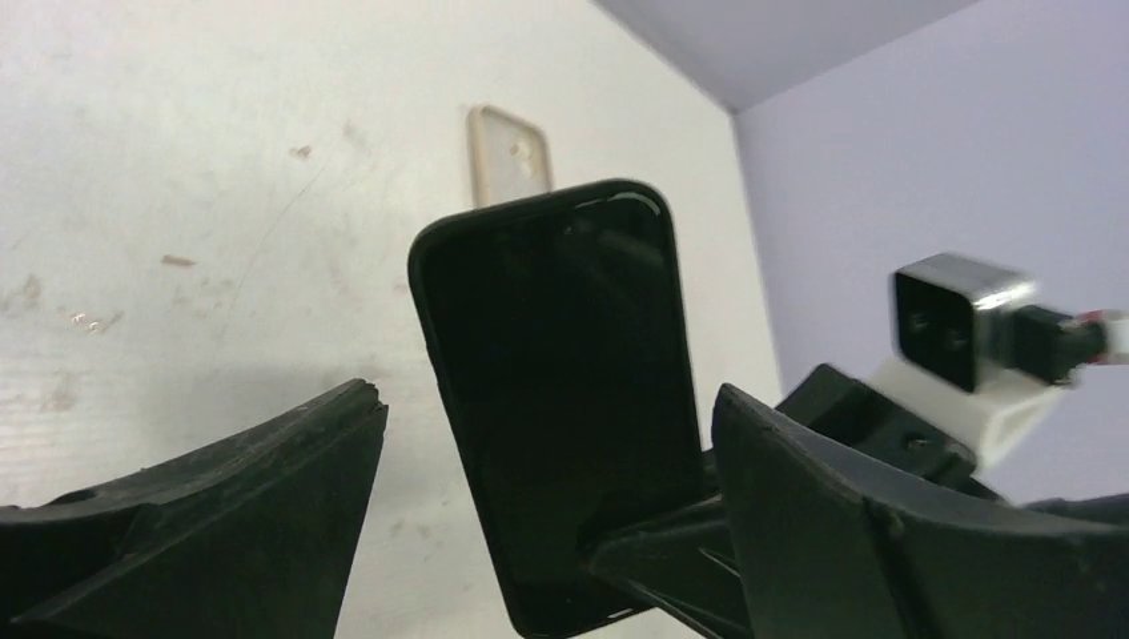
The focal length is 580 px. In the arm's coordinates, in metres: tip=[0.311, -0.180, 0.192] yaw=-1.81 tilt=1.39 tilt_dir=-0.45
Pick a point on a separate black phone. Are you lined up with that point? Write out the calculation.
Separate black phone: pixel (546, 292)
Going straight down, the gripper lands at: (480, 406)
Offset right in the image ≈ -0.001 m
Offset up in the image ≈ 0.028 m
Image right, in the arm's axes = (cos(yaw), sin(yaw)) = (cos(-1.81), sin(-1.81)) = (-0.237, -0.972)
Image up, in the arm's axes = (-sin(yaw), cos(yaw)) = (0.972, -0.237)
Move = offset right × image right + offset up × image up = -0.001 × (-0.237, -0.972) + 0.028 × (0.972, -0.237) = (0.027, -0.006) m
Goal = tip + move = (0.311, -0.180) + (0.027, -0.006) = (0.338, -0.186) m
Length of the move = √(0.027² + (-0.006)²) = 0.028 m
Lined up (within 0.02 m)? 0.028 ≥ 0.02, so no
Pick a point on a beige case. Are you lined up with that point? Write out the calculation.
Beige case: pixel (511, 173)
Going straight down, the gripper lands at: (480, 406)
Offset right in the image ≈ 0.136 m
Offset up in the image ≈ 0.236 m
Image right, in the arm's axes = (cos(yaw), sin(yaw)) = (cos(-1.81), sin(-1.81)) = (-0.237, -0.972)
Image up, in the arm's axes = (-sin(yaw), cos(yaw)) = (0.972, -0.237)
Move = offset right × image right + offset up × image up = 0.136 × (-0.237, -0.972) + 0.236 × (0.972, -0.237) = (0.197, -0.188) m
Goal = tip + move = (0.311, -0.180) + (0.197, -0.188) = (0.508, -0.368) m
Length of the move = √(0.197² + (-0.188)²) = 0.272 m
Lined up (within 0.02 m)? 0.272 ≥ 0.02, so no
